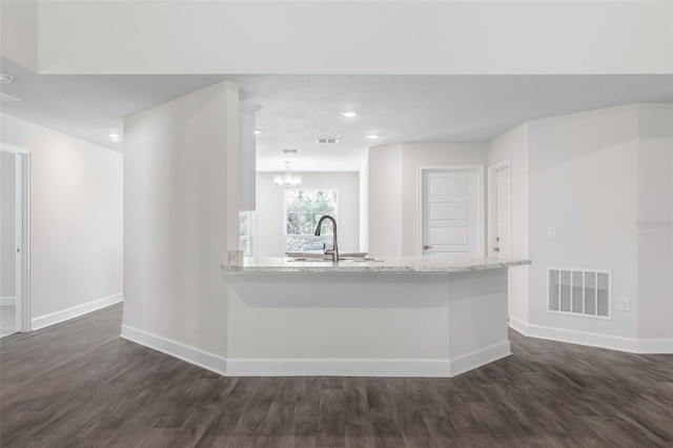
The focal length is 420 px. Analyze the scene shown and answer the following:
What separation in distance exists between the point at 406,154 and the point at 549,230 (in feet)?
7.45

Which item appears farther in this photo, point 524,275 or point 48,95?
point 524,275

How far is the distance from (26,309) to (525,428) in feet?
17.0

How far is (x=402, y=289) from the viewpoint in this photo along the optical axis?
3408 mm

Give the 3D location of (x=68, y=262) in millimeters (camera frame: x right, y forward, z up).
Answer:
(-3469, 5430, -498)

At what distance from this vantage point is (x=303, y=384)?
3217mm

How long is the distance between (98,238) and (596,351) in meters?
6.38

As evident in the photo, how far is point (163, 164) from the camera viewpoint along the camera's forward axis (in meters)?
4.05

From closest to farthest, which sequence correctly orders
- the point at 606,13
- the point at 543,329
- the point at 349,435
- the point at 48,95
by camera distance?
the point at 349,435 → the point at 606,13 → the point at 48,95 → the point at 543,329

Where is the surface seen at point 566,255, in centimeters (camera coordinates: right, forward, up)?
(248, 452, -33)

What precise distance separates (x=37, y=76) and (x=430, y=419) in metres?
3.87

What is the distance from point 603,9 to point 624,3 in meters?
0.16

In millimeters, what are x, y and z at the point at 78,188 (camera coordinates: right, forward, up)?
(-3450, 5598, 471)

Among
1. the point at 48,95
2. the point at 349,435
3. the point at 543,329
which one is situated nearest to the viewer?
the point at 349,435

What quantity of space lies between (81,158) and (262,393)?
4.45 m

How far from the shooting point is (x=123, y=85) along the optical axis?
138 inches

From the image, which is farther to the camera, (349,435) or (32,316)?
(32,316)

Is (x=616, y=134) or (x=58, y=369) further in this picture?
(x=616, y=134)

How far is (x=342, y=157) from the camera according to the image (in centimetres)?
745

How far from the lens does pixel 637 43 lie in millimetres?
3238

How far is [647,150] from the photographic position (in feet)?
13.5

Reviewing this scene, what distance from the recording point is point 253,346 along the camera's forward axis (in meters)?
3.42

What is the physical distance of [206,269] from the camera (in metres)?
3.61
